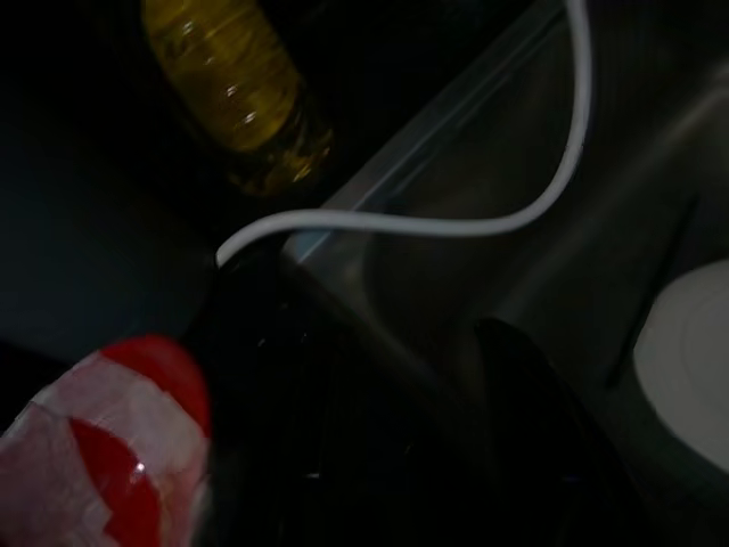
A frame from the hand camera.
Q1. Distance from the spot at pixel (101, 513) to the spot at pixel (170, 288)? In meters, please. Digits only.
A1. 0.118

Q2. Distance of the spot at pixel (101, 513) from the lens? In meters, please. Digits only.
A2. 0.214

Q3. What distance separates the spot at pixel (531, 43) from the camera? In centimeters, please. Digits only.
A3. 35.7

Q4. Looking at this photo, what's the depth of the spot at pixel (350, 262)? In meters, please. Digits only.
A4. 0.309

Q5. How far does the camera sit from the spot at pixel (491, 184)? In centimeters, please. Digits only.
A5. 37.8

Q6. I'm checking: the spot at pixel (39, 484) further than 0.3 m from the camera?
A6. No.

